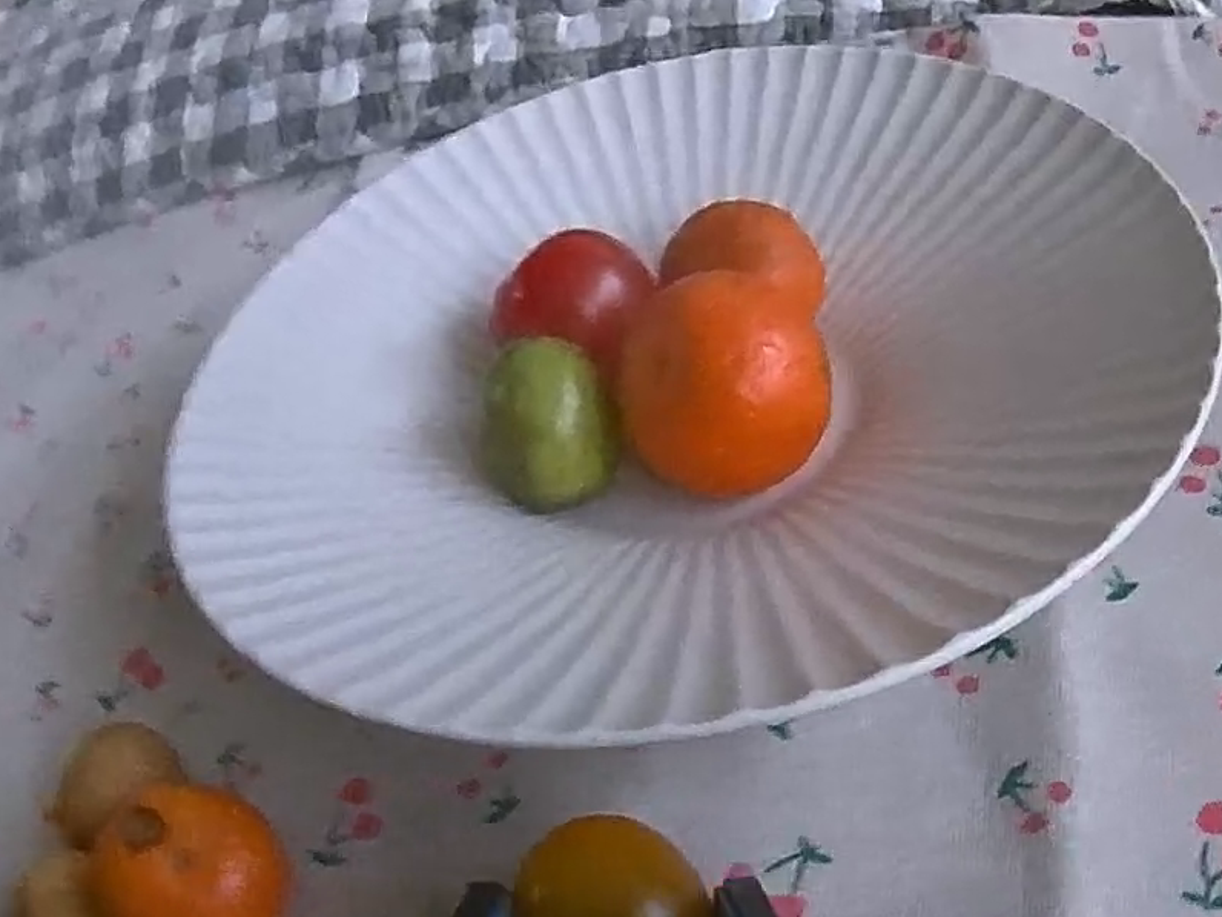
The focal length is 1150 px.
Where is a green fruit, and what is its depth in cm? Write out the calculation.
Pixel: (547, 423)
Edges: (548, 338), (554, 511)
Size in the image = sqrt((554 - 548)^2 + (511 - 338)^2) = 173 px
Physical size: about 3.4 cm
Distance from the camera = focal length * physical size / size in the image = 1150 * 3.4 / 173 = 22.6 cm
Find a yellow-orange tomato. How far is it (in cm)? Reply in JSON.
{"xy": [613, 914], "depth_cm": 13.0}
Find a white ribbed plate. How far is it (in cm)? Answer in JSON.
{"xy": [995, 185], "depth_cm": 22.8}
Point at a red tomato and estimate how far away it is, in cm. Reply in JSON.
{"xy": [568, 294], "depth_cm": 23.0}
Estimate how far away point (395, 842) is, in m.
0.200
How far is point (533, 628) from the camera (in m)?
0.191
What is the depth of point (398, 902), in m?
0.193
